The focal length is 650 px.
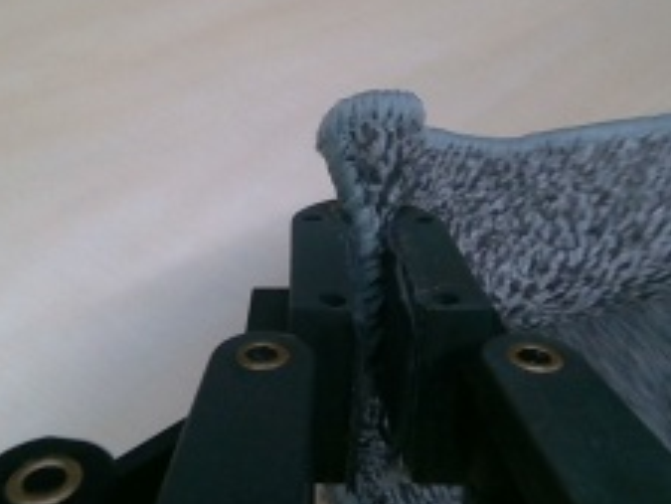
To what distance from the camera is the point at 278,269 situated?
0.174 metres

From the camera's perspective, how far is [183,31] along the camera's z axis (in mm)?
211

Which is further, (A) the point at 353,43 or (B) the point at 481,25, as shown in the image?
(B) the point at 481,25

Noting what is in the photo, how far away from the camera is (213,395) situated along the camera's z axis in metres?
0.067

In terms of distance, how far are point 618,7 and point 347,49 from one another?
0.132m

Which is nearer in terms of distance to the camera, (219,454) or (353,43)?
(219,454)

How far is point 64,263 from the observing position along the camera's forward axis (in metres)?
0.160

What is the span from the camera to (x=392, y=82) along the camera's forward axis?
0.725 feet

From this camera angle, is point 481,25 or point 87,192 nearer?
point 87,192

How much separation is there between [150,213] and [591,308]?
0.409 ft

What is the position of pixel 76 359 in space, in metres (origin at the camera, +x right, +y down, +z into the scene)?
(-0.061, 0.025, 0.150)

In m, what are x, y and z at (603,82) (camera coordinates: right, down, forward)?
(0.102, -0.065, 0.247)

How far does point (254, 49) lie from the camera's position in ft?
0.703

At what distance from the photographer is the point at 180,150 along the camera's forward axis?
18.6cm

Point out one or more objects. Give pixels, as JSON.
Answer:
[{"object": "cloth", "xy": [663, 201]}]

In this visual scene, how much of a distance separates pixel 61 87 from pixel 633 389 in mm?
183

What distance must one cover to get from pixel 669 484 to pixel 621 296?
0.141 metres

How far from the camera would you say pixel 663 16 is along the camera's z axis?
281 millimetres
